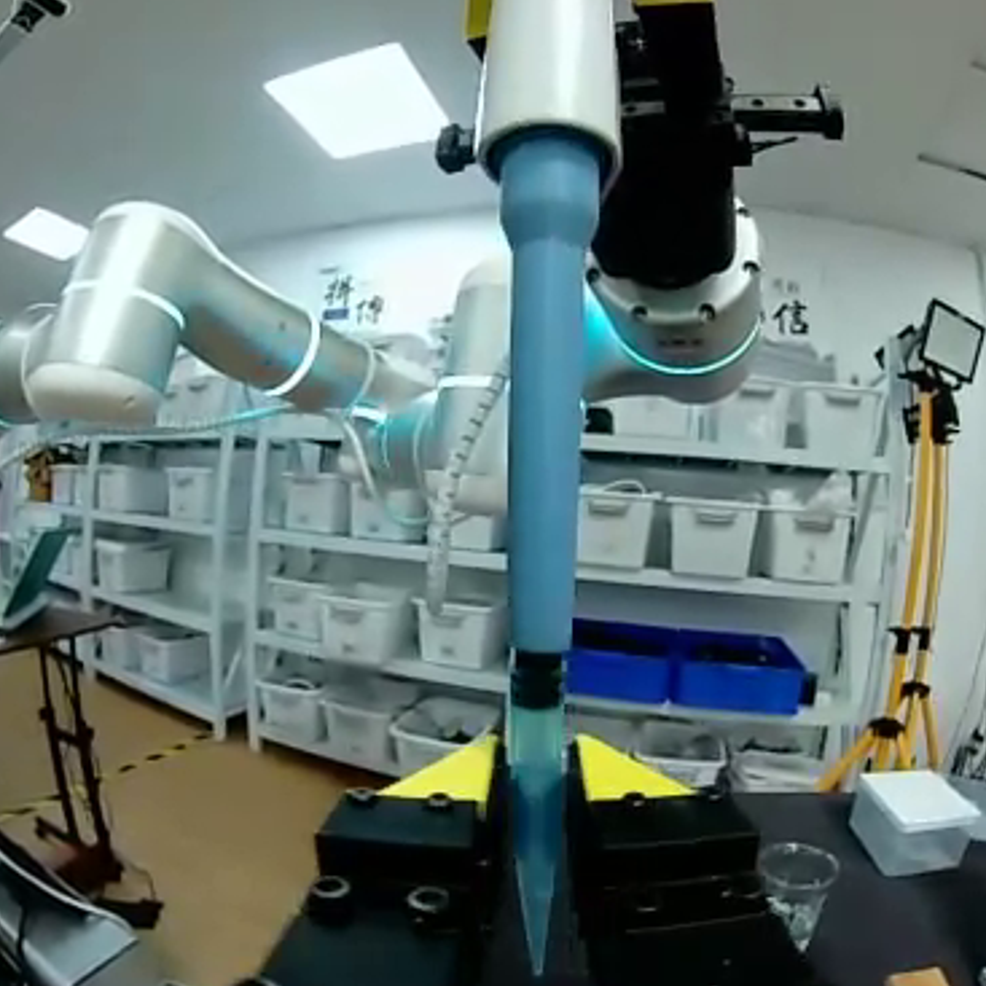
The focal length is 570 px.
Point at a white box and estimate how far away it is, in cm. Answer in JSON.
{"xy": [460, 635], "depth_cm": 194.1}
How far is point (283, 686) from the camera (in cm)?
204.0
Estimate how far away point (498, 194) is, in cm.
236.8
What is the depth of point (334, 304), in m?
2.637
